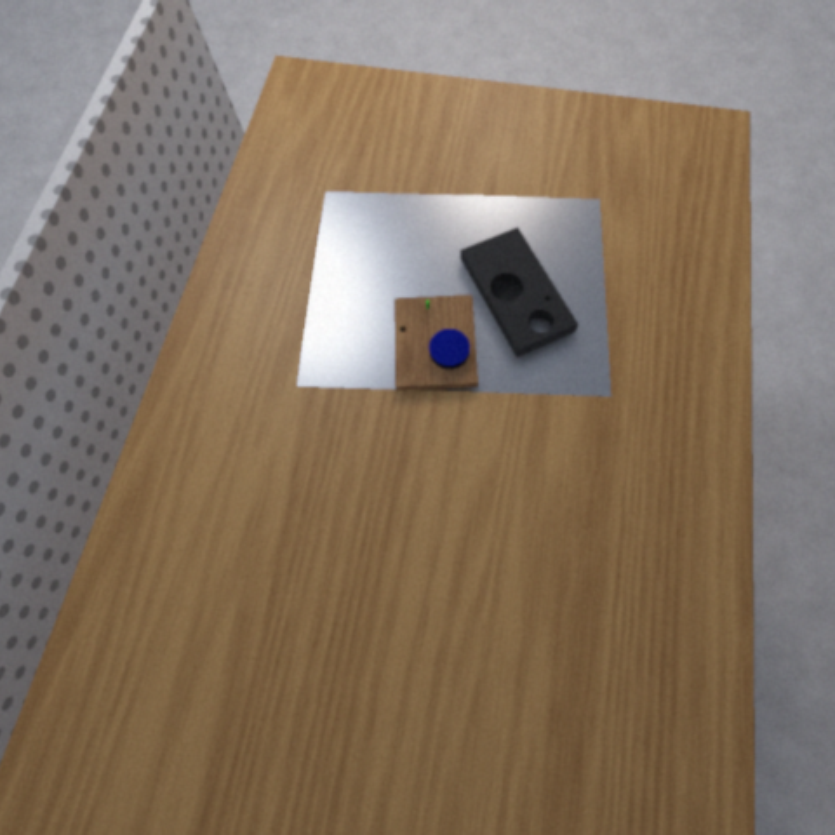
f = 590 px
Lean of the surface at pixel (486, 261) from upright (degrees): 90
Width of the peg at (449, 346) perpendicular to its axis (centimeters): 4.7
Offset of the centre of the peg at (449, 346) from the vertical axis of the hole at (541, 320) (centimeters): 11.1
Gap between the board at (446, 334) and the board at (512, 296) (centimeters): 1.2
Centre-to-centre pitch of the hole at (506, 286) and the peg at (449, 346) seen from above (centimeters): 10.4
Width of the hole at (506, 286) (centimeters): 3.9
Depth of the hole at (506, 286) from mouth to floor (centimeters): 1.6
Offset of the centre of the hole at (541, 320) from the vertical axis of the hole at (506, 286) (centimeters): 6.0
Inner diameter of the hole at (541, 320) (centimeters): 3.0
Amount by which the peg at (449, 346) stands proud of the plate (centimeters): 1.1
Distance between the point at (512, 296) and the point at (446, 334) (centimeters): 10.2
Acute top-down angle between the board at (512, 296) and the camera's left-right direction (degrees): 66
